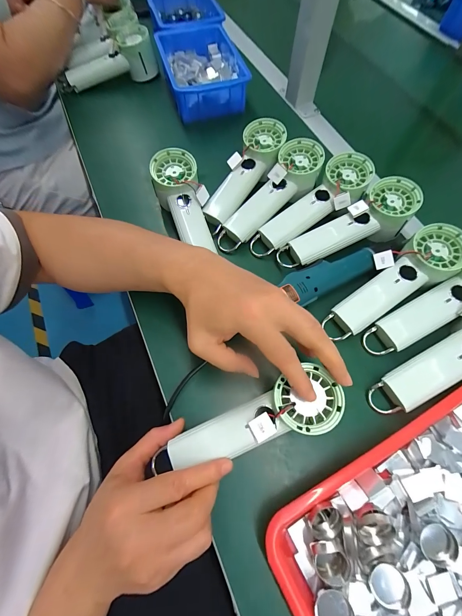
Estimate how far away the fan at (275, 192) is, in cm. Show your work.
Edge pixels: (315, 141), (229, 253)
True size: about 19.8 cm
Size in the image = sqrt((315 - 229)^2 + (253 - 141)^2) = 141 px
Focal length: about 270 px
Depth = focal length * true size / size in the image = 270 * 19.8 / 141 = 37.9 cm
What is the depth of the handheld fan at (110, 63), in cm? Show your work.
Edge pixels: (70, 90), (150, 38)
True size: about 18.8 cm
Size in the image = sqrt((150 - 70)^2 + (90 - 38)^2) = 95 px
Depth = focal length * true size / size in the image = 270 * 18.8 / 95 = 53.4 cm
